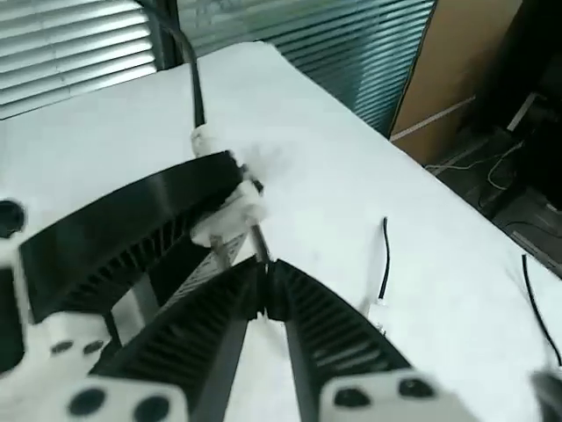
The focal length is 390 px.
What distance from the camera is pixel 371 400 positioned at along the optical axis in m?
0.076

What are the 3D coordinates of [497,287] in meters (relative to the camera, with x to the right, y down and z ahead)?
(0.244, 0.090, 0.465)

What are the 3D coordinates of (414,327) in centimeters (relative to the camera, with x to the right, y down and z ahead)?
(13.4, 12.5, 42.6)

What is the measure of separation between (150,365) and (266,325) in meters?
0.335

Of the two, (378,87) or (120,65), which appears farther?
(378,87)

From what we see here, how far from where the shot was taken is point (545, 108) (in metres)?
1.637

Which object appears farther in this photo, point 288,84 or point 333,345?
point 288,84

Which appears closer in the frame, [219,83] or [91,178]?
[91,178]

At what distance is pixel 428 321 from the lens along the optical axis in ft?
1.417

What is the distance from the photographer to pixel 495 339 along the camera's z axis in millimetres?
426

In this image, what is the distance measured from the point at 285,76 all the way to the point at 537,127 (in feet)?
4.283

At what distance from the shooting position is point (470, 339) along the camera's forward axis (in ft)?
1.389

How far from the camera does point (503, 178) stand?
166.1 cm

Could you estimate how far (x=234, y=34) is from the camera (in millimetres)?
805

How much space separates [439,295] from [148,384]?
1.399 feet

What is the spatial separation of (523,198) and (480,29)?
0.744 m

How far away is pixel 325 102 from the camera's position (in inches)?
25.64

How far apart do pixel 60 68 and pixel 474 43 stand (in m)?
1.155

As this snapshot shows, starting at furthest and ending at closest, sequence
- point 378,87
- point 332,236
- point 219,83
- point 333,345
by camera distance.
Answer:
point 378,87 → point 219,83 → point 332,236 → point 333,345

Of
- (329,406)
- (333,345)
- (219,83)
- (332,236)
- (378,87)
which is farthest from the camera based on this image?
(378,87)

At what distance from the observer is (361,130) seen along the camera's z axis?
0.616 meters

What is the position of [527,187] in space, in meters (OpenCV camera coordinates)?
(0.952, -0.094, 1.589)

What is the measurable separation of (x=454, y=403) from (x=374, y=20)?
1120 mm
